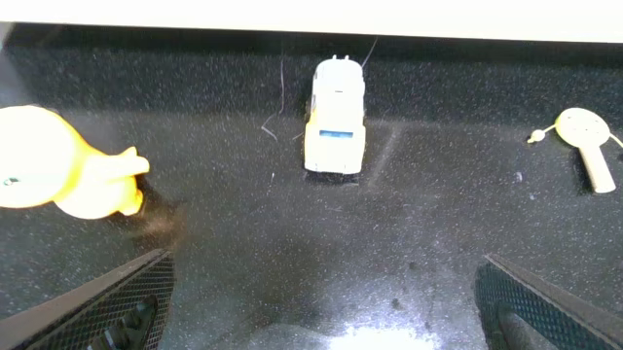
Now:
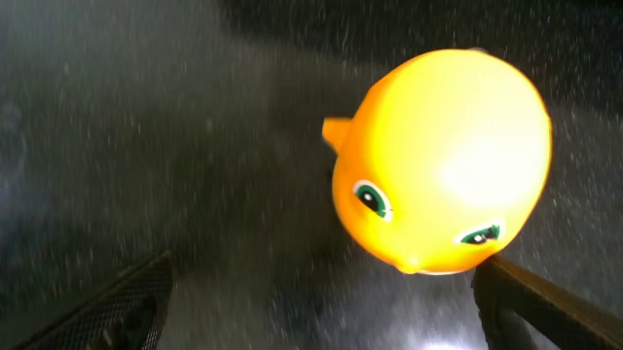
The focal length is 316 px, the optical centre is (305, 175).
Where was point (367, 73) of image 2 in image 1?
[93, 105]
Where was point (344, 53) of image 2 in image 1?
[77, 95]
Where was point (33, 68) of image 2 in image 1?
out of view
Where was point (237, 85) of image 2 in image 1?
out of view
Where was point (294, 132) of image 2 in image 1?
hidden
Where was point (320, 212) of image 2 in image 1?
hidden
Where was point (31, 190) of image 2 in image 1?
out of view
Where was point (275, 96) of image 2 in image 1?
hidden
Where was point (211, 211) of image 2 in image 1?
out of view
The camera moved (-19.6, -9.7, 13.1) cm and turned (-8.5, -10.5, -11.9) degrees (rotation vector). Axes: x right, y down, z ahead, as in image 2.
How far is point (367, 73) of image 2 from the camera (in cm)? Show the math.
Match in image 1: (93, 105)
Lens distortion: small
Corrected for the turn = (93, 105) rotated by (8.5, 10.5, 11.9) degrees = (182, 28)
Shift in x = 182 - 367 = -185 px
Pixels from centre = 182 - 305 = -123 px
Depth = (focal length · move right - pixels from centre · move ahead) / shift = (316 · (-19.6) - (-123) · 13.1) / (-185) = (-6193.6 - (-1611.3)) / (-185) = -4582.3 / (-185) = 24.8 cm
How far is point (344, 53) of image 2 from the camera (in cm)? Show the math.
Match in image 1: (77, 95)
Lens distortion: small
Corrected for the turn = (77, 95) rotated by (8.5, 10.5, 11.9) degrees = (169, 16)
Shift in x = 169 - 344 = -175 px
Pixels from centre = 169 - 305 = -136 px
Depth = (focal length · move right - pixels from centre · move ahead) / shift = (316 · (-19.6) - (-136) · 13.1) / (-175) = (-6193.6 - (-1781.6)) / (-175) = -4412 / (-175) = 25.2 cm
